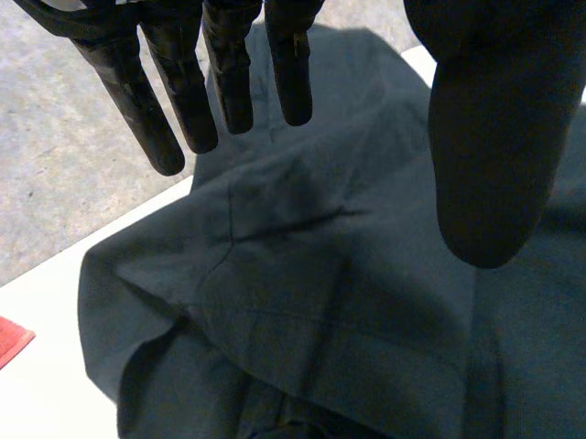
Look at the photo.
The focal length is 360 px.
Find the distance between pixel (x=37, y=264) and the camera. Approx. 57.4cm.
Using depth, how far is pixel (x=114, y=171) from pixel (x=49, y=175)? Approx. 9.3cm.
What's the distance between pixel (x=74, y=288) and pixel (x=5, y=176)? Approx. 25.3cm.
